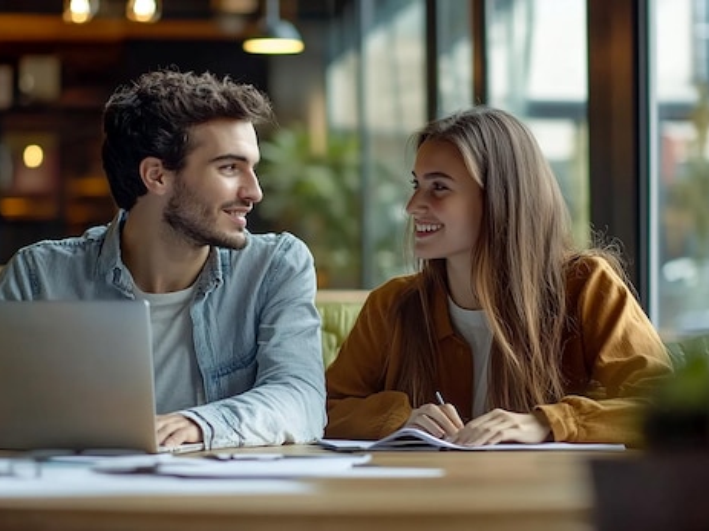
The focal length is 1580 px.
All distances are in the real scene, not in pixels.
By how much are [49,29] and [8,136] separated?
71 centimetres

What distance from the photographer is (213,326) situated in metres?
2.73

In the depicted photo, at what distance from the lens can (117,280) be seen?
2.78 m

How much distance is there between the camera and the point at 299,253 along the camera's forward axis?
9.41ft

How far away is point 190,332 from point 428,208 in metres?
0.54

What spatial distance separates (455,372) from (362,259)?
6.65m

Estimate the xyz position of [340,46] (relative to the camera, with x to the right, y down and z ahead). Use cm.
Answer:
(-9, -142, 1025)

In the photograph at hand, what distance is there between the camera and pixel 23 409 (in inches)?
83.4

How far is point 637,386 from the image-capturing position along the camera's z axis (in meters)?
2.69

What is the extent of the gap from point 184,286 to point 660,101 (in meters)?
1.49

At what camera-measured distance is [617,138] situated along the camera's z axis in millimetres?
3830

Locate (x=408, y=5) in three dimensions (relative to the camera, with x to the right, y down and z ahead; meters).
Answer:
(0.30, -1.46, 8.86)

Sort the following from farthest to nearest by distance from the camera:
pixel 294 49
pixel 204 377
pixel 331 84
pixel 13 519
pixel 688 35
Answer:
pixel 331 84, pixel 294 49, pixel 688 35, pixel 204 377, pixel 13 519

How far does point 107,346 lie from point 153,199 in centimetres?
95

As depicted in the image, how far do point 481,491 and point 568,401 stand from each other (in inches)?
38.7

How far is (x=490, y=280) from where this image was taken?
293 centimetres

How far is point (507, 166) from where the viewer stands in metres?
3.04

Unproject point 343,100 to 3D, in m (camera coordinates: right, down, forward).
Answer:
(-0.07, -1.06, 10.14)

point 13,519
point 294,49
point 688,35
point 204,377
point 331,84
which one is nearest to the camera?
point 13,519

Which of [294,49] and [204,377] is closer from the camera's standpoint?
[204,377]

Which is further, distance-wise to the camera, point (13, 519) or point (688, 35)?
point (688, 35)

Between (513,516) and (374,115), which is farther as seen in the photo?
(374,115)

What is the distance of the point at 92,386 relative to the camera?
2076 millimetres
